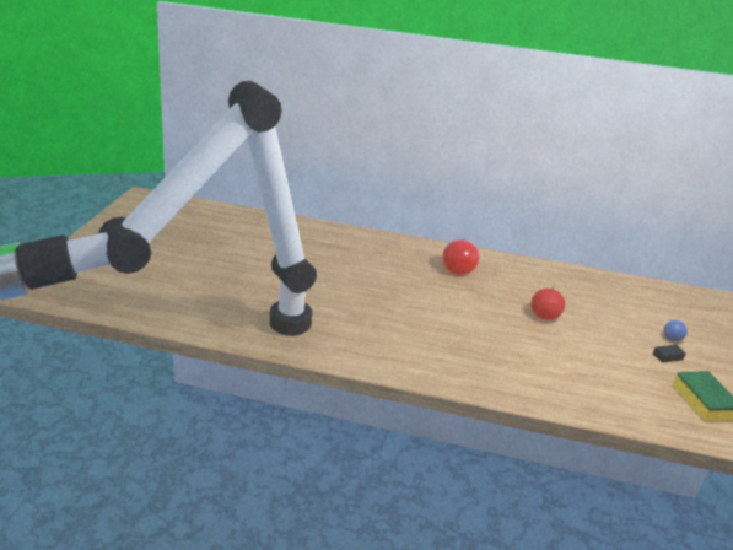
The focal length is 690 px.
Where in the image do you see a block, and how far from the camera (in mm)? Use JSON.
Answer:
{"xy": [669, 354], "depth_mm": 1235}

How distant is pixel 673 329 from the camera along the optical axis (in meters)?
1.284

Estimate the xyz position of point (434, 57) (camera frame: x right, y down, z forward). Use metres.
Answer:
(0.151, -0.492, 1.565)

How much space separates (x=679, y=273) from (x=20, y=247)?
1471 mm

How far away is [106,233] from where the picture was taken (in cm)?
90.5

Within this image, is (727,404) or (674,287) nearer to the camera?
(727,404)

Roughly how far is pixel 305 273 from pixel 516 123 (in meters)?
0.736

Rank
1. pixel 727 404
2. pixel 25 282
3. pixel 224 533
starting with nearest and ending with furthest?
pixel 25 282, pixel 727 404, pixel 224 533

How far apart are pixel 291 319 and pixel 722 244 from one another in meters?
1.086

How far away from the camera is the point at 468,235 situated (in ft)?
5.776

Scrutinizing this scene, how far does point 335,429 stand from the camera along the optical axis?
2.098 m

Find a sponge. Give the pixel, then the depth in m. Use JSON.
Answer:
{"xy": [707, 395], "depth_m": 1.122}

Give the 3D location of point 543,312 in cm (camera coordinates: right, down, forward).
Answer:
(32.6, 7.0, 129.3)

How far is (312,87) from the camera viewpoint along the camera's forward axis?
1.649 m

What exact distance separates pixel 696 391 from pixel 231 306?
0.794m

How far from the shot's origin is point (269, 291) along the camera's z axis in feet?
4.266

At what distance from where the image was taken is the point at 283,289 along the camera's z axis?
3.797 feet

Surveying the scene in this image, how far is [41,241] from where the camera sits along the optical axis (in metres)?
0.876

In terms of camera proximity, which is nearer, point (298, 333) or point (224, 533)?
point (298, 333)
